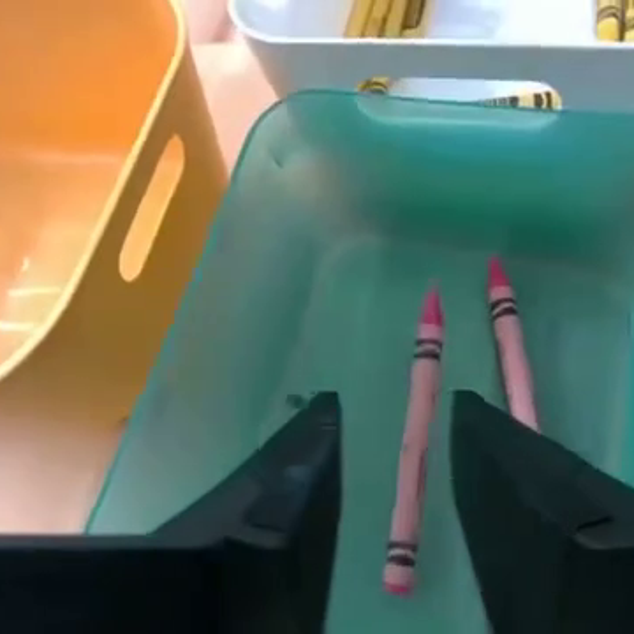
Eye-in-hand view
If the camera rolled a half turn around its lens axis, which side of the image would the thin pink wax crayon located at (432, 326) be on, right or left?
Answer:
left
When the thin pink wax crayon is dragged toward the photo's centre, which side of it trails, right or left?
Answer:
right
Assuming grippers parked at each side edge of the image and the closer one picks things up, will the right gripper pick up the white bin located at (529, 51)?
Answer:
yes
